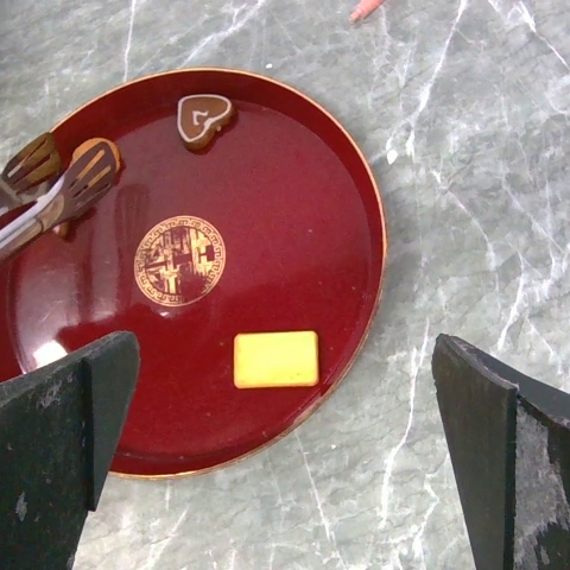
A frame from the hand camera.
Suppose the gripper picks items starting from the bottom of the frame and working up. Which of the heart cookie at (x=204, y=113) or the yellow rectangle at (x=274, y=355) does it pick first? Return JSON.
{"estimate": "the yellow rectangle"}

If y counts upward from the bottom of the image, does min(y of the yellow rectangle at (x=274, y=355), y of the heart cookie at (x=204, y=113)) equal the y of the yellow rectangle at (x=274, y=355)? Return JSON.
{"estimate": "yes"}

